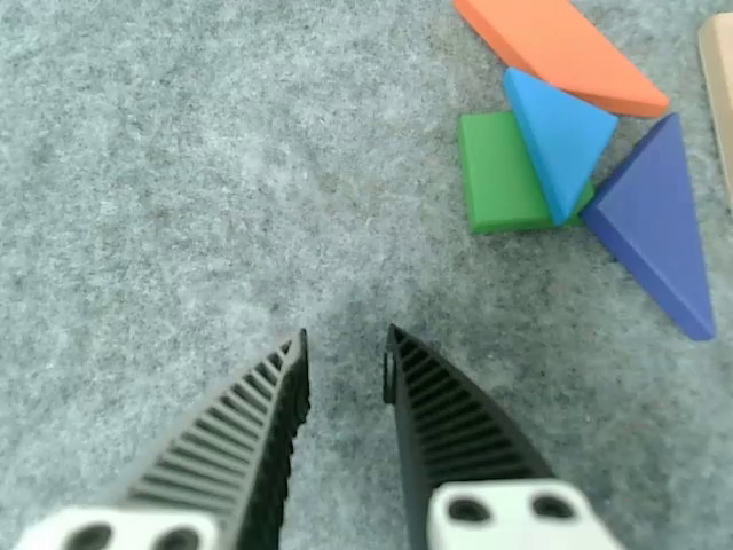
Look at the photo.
The z-distance from the camera to the surface at (187, 461) is 8.7 centimetres.
The z-distance from the camera to the surface at (444, 301) is 14.6 centimetres.
The z-distance from the camera to the surface at (431, 63) is 16.3 centimetres.
The z-distance from the camera to the surface at (72, 206) is 16.0 centimetres.
